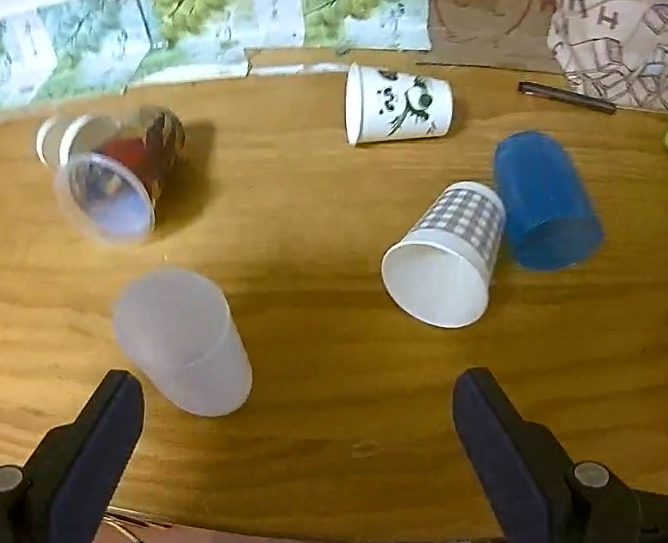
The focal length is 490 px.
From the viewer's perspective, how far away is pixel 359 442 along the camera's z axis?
0.949 ft

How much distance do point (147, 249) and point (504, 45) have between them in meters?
0.475

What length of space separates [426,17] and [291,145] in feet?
0.881

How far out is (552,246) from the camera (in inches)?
13.10

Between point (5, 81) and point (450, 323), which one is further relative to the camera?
point (5, 81)

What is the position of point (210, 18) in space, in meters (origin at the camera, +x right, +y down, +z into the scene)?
(-0.154, -0.319, 0.552)

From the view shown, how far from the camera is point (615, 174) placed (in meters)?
0.410

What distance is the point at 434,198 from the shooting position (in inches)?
15.76

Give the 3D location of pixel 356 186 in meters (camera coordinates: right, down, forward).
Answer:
(0.019, -0.071, 0.411)

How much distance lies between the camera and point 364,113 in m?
0.391

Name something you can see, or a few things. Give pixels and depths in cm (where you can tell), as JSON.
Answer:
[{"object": "clear printed cup", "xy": [122, 185]}, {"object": "translucent white cup", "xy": [183, 340], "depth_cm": 23.4}, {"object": "blue cup", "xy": [544, 201], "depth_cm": 31.9}, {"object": "wooden table", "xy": [309, 440], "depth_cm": 29.1}, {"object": "checked paper cup", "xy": [445, 257], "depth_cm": 29.5}, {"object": "panda-print cup", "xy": [397, 103], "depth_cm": 39.3}]

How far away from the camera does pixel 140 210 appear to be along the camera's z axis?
15.02 inches

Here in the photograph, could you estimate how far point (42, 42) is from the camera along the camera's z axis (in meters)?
0.560

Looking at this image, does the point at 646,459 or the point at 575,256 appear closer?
the point at 646,459

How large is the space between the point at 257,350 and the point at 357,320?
0.234 ft

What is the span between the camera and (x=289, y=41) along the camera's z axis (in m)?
0.560

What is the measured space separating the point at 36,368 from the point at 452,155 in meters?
0.392
